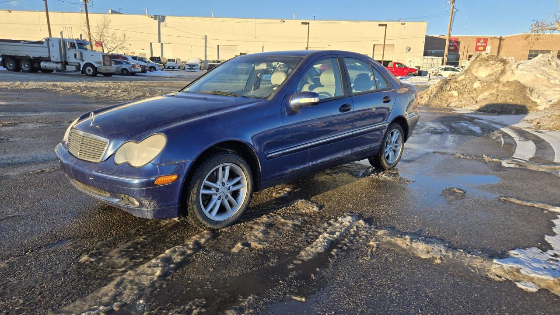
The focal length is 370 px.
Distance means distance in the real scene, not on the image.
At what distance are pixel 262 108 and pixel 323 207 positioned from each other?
1.23 meters

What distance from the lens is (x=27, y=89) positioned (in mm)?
15102

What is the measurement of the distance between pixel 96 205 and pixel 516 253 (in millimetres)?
3887

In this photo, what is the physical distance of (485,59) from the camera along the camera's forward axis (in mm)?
15039

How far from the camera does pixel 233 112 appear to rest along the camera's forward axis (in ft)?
11.1

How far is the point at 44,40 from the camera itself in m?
26.2

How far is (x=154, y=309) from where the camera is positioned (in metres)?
2.21

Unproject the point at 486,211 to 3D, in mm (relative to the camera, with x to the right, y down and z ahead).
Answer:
(2192, 575, 3934)

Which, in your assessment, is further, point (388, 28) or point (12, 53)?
point (388, 28)

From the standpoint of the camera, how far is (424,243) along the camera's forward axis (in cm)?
316

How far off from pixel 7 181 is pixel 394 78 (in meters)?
5.27

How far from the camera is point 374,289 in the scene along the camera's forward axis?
2.51 metres

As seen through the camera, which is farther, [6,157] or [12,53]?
[12,53]

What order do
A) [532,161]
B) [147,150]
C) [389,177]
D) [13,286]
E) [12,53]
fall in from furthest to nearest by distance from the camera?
[12,53] > [532,161] > [389,177] > [147,150] > [13,286]

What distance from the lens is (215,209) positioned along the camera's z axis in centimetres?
328

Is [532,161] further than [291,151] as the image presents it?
Yes

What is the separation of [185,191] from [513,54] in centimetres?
7279

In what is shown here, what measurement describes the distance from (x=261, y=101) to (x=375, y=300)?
2.09 metres

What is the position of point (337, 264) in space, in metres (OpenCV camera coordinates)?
(0.44, 0.81, 2.80)

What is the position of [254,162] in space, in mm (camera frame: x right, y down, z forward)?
(-239, 50, 3529)

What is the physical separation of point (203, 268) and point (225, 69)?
2.77m

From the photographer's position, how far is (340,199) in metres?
4.19

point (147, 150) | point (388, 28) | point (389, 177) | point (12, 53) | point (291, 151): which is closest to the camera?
point (147, 150)
